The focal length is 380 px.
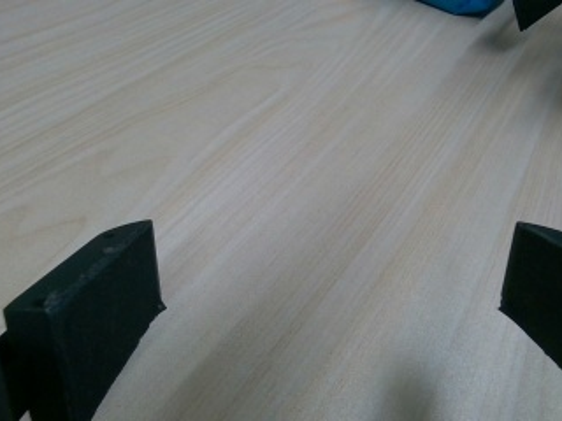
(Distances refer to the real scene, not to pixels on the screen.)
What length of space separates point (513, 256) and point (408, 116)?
118 millimetres

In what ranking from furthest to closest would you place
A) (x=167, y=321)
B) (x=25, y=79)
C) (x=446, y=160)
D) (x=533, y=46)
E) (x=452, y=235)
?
(x=533, y=46)
(x=25, y=79)
(x=446, y=160)
(x=452, y=235)
(x=167, y=321)

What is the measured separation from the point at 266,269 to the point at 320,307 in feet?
0.076

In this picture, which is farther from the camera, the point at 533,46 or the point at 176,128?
the point at 533,46

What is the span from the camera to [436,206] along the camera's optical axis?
0.508 ft

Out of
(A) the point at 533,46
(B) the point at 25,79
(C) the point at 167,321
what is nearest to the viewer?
(C) the point at 167,321

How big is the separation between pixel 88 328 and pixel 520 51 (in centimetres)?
28.3

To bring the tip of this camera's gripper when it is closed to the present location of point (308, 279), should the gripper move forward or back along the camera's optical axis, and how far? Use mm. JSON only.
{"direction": "forward", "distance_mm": 19}

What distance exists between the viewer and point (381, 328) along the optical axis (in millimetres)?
122

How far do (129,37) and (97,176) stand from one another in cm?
11.0

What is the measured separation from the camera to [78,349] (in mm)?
63

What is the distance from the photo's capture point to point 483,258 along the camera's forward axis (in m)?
0.140

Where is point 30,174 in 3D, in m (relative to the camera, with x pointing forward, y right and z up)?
(0.156, -0.100, 0.014)

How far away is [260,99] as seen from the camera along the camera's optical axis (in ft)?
0.635

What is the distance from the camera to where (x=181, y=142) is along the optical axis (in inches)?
6.74

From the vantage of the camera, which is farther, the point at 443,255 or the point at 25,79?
the point at 25,79

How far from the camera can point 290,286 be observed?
5.13 inches

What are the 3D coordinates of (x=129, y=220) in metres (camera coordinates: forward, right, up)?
(0.144, -0.056, -0.004)

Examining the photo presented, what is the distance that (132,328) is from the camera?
0.079m

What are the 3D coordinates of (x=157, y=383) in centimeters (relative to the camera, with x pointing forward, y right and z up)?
(11.0, -3.5, -5.0)

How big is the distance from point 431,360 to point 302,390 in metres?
0.041

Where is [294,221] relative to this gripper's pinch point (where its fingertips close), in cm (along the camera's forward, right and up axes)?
(3.4, -0.9, 0.3)

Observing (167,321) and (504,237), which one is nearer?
(167,321)

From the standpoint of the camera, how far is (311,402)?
108mm

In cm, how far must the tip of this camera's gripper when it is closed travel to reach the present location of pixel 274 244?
3.2

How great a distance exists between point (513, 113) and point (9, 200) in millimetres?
237

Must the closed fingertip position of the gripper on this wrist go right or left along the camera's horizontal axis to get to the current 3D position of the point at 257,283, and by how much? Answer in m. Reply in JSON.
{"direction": "left", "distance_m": 0.022}
